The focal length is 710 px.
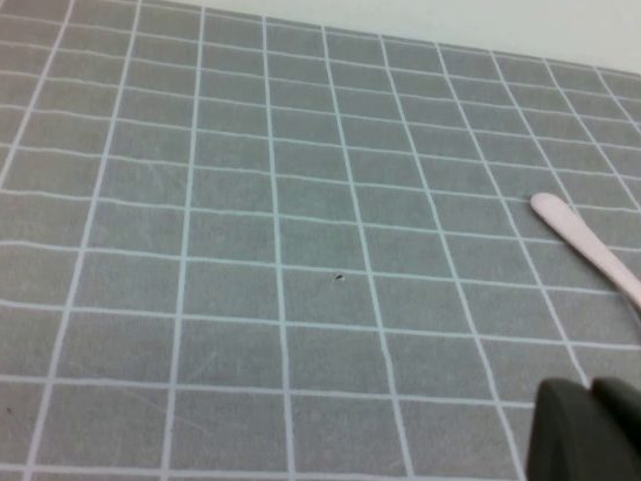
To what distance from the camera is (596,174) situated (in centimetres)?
48.9

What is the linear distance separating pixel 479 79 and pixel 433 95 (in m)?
0.054

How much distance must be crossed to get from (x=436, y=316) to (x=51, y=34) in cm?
31.7

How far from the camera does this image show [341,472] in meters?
0.285

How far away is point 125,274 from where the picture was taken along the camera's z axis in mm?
335

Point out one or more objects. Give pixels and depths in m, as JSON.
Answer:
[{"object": "pale utensil", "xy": [610, 262], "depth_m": 0.412}]

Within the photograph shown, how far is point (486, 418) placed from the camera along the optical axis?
0.320m

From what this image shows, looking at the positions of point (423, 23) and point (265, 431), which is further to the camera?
point (423, 23)

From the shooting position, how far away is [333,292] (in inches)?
13.98

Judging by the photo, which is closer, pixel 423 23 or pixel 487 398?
pixel 487 398

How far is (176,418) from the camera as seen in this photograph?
0.939ft

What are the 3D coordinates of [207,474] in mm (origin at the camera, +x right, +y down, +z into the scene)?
(-43, 90, 272)

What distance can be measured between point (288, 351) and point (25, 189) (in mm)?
162

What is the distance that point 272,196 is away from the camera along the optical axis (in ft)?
1.311

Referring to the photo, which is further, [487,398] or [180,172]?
[180,172]

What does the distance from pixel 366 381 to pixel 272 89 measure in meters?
0.239

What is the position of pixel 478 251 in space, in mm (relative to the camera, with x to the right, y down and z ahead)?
(89, 6, 403)

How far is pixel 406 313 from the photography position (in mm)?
355
